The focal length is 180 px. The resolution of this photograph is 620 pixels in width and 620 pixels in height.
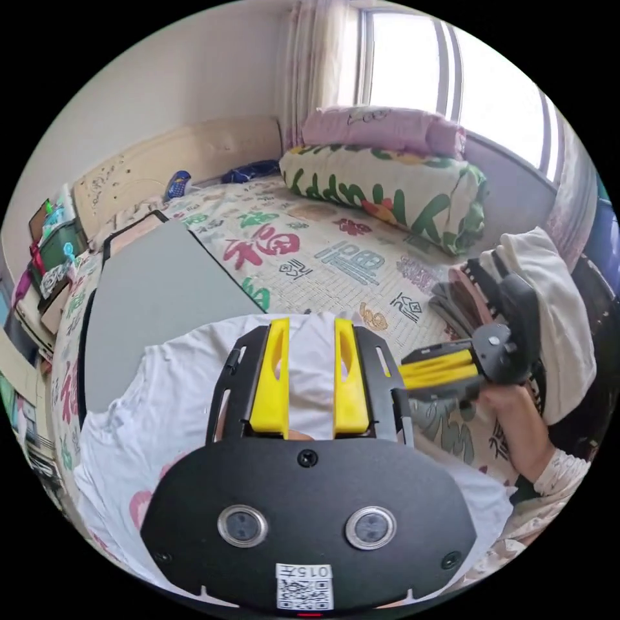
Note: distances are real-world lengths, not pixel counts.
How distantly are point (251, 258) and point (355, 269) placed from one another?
288 millimetres

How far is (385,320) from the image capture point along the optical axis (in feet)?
1.188

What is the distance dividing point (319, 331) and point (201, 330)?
0.750 feet

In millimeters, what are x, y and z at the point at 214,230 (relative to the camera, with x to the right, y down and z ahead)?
(-405, -349, 628)

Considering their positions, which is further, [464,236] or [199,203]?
[199,203]

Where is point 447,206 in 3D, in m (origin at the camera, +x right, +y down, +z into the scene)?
(0.451, -0.369, 0.440)

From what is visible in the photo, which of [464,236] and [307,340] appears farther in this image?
[464,236]

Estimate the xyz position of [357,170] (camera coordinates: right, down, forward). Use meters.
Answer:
(0.188, -0.621, 0.613)

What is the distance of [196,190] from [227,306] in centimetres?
161.7

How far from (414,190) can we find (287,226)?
493mm

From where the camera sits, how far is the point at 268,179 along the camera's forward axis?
49.76 inches

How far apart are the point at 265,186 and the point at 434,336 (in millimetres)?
1381

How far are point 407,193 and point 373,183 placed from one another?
152 millimetres

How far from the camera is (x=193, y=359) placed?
10.97 inches

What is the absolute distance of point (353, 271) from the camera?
459 millimetres

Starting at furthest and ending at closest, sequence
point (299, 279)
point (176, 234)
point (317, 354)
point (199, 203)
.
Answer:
point (199, 203) > point (176, 234) > point (299, 279) > point (317, 354)

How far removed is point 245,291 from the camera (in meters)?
0.398

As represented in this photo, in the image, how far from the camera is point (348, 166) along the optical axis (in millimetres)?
635

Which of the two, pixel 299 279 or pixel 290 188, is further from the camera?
pixel 290 188

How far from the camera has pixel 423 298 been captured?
40.7cm

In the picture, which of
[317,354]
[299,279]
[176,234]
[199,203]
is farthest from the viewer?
[199,203]

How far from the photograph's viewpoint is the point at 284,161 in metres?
0.886

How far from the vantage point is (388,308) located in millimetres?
383
